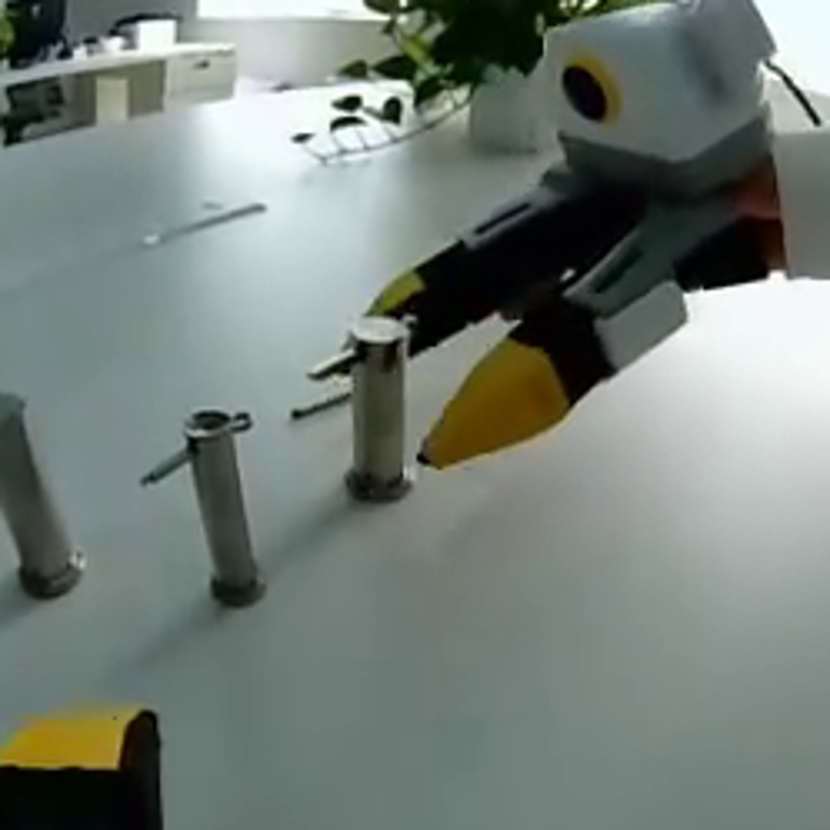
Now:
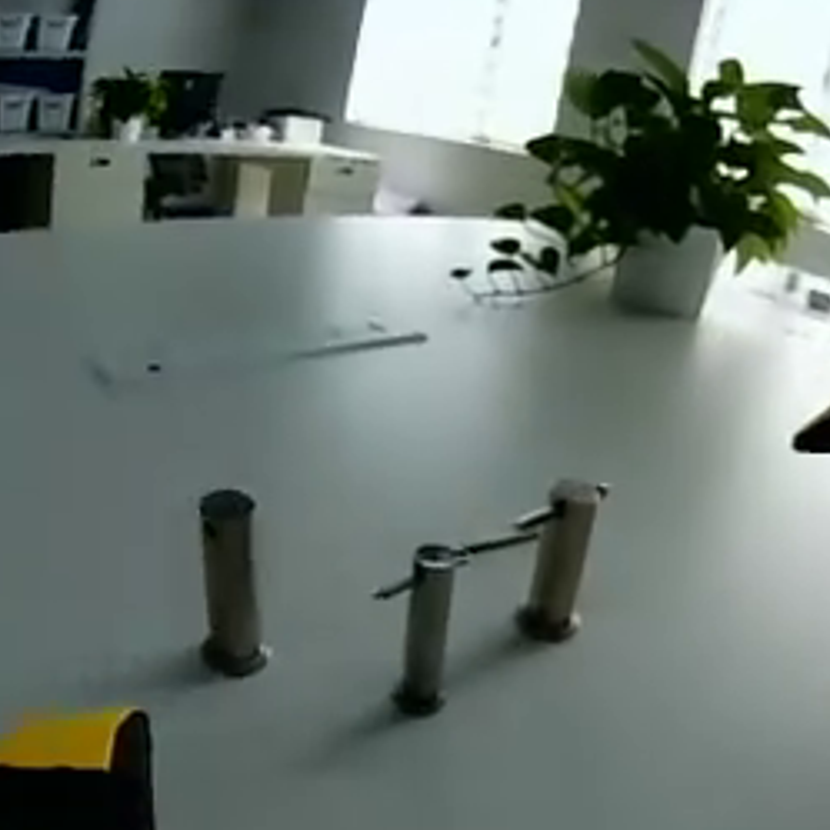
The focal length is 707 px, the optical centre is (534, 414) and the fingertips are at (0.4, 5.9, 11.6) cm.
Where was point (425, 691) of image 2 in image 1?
[240, 577]
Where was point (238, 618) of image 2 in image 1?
[38, 533]
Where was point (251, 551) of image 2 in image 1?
[33, 457]
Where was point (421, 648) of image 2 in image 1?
[222, 528]
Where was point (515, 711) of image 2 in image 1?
[344, 583]
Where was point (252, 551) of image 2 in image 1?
[34, 456]
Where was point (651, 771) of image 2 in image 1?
[503, 638]
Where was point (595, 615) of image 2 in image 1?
[432, 467]
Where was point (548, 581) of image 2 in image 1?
[369, 438]
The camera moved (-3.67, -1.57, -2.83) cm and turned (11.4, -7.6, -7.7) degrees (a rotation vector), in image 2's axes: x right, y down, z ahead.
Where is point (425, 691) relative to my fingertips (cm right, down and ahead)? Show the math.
Match in image 1: (240, 577)
Lens distortion: too large to triangulate
Depth by eye ≈ 22.9 cm
Right of the camera ≈ -3.8 cm
Down from the camera ≈ 9.6 cm
Offset = (right, down, depth) - fingertips = (-3.8, 9.6, 22.9) - (0.4, 5.9, 11.6) = (-4.2, 3.7, 11.3) cm
Between the fingers? no
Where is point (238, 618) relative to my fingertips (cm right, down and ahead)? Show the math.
Match in image 1: (38, 533)
Lens distortion: too large to triangulate
Depth by eye ≈ 21.9 cm
Right of the camera ≈ -10.1 cm
Down from the camera ≈ 7.0 cm
Offset = (right, down, depth) - fingertips = (-10.1, 7.0, 21.9) - (0.4, 5.9, 11.6) = (-10.5, 1.1, 10.3) cm
Between the fingers? no
